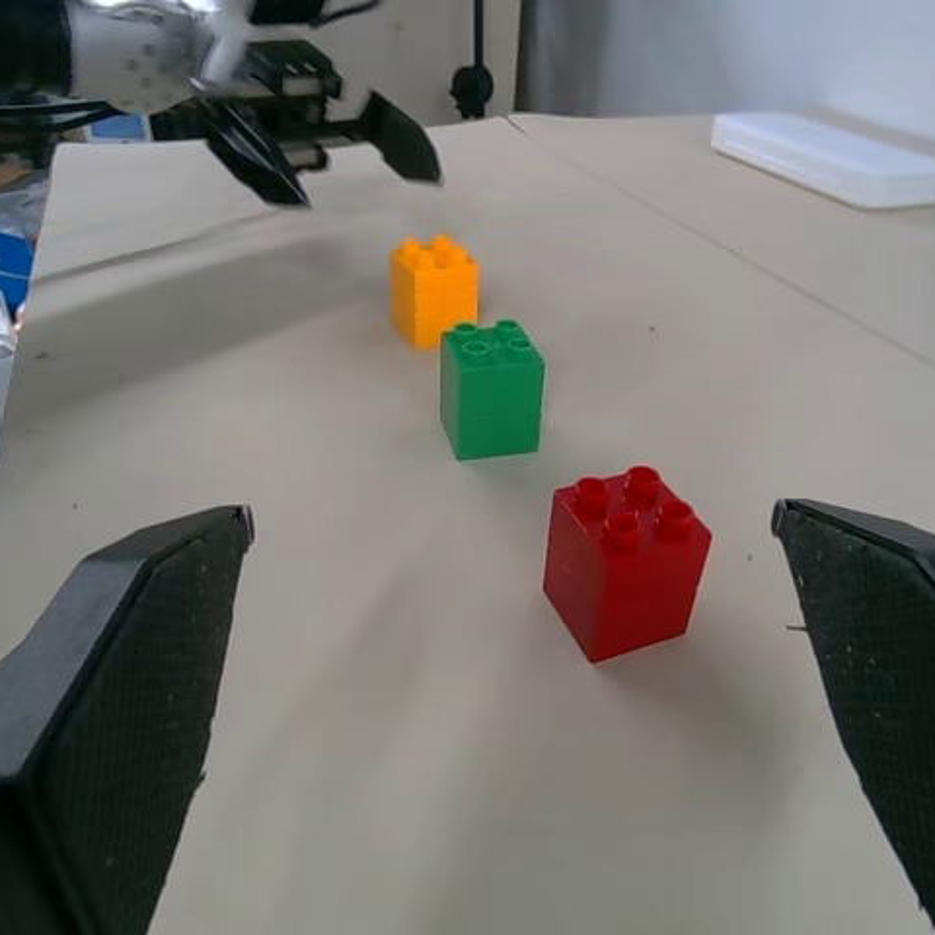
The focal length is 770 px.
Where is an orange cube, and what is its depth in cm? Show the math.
Location: (435, 277)
Endpoints: (433, 242), (437, 345)
Apparent size = √((437 - 433)² + (345 - 242)²) = 103 px
Real size ≈ 4.5 cm
Distance = focal length × real size / apparent size = 770 × 4.5 / 103 = 33.6 cm
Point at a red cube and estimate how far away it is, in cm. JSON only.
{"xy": [630, 546], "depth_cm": 18.6}
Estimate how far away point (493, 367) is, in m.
0.263
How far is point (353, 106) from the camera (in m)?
0.434
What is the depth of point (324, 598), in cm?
22.0
